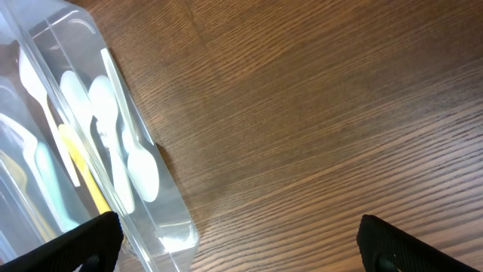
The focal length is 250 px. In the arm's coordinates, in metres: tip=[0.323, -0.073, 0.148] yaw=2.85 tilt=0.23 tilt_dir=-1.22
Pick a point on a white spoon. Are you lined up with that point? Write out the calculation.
White spoon: at (101, 95)
Spot straight below the gripper: (262, 132)
Error right in the picture: about -0.176 m
Error up in the picture: about 0.034 m
Picture right, in the arm's axes = (cos(yaw), sin(yaw)) = (cos(2.85), sin(2.85)) = (-0.958, 0.287)
Picture up, in the arm's axes = (-sin(yaw), cos(yaw)) = (-0.287, -0.958)
Move = error right * picture right + error up * picture up = -0.176 * (-0.958, 0.287) + 0.034 * (-0.287, -0.958) = (0.159, -0.083) m
New position = tip + move = (0.323, -0.073) + (0.159, -0.083) = (0.482, -0.156) m
Length of the move = sqrt(0.159^2 + (-0.083)^2) = 0.179 m
Lined up (within 0.02 m)? 0.179 >= 0.02, so no
